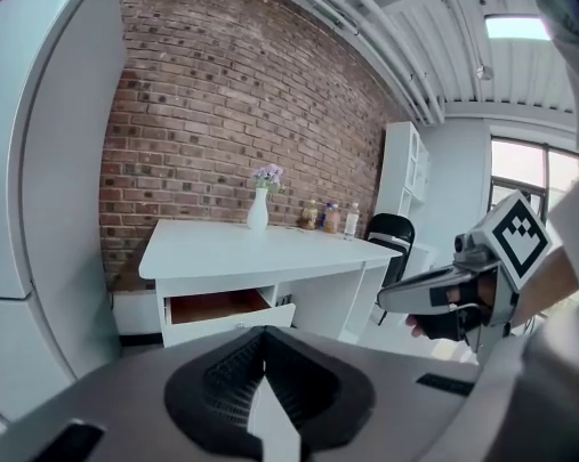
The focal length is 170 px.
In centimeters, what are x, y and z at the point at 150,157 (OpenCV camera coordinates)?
(-61.9, -35.1, 61.1)

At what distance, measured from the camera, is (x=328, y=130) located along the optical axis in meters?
1.21

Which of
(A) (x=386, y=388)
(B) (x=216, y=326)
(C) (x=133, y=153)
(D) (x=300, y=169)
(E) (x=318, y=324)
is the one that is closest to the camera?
(A) (x=386, y=388)

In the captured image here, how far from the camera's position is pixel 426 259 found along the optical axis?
1.30 meters

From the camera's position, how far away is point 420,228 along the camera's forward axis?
218.4 cm

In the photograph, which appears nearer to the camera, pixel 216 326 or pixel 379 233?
pixel 216 326

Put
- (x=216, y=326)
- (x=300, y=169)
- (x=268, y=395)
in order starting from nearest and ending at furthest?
1. (x=216, y=326)
2. (x=268, y=395)
3. (x=300, y=169)

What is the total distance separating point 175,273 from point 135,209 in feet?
2.09

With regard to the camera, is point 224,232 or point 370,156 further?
point 370,156

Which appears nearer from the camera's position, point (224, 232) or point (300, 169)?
point (224, 232)

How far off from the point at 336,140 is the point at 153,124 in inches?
47.78

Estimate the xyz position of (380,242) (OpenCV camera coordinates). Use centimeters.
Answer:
(89.2, 10.1, 161.5)

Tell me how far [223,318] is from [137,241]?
699 mm

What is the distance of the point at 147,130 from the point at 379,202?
6.245ft

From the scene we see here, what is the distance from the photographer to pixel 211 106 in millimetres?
723

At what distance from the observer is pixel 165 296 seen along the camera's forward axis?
0.31 metres

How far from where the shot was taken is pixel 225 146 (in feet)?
2.68

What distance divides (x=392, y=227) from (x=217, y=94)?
166.0cm

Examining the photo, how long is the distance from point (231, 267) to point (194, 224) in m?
0.49

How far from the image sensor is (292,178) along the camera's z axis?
1.12m

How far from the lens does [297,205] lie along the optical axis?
119.1 centimetres

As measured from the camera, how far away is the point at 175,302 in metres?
0.41

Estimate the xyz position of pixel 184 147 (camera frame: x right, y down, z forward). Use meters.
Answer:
(-0.488, -0.412, 0.697)
